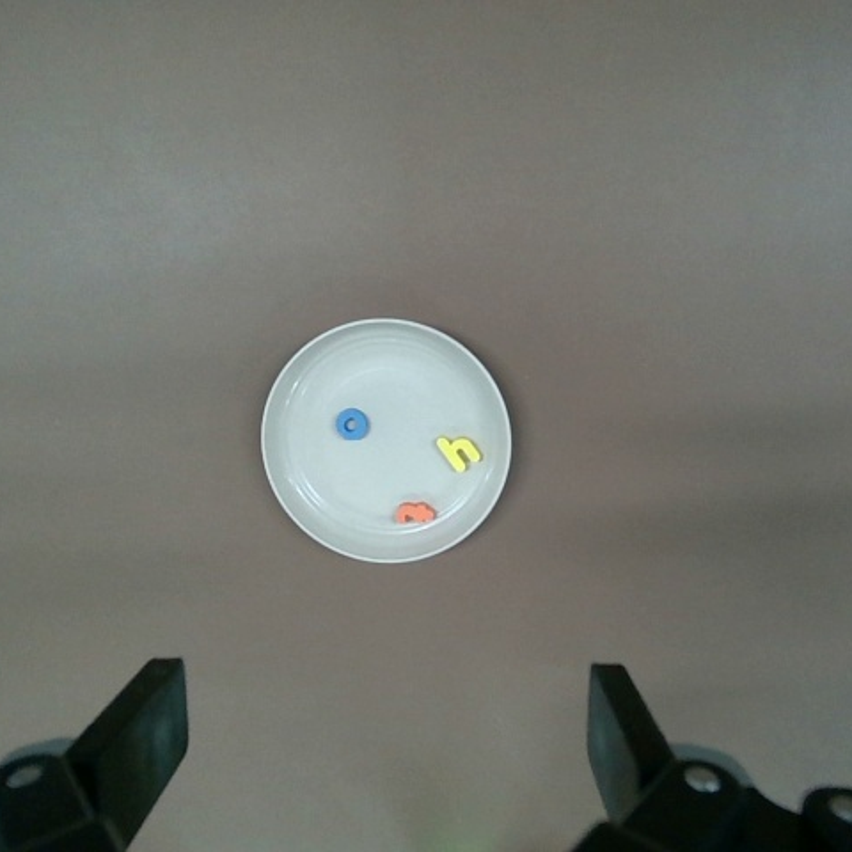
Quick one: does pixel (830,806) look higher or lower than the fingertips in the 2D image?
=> Lower
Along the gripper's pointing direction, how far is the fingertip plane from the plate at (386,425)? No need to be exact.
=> 16 in
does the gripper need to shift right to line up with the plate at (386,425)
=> No
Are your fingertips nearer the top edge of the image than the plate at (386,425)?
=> No
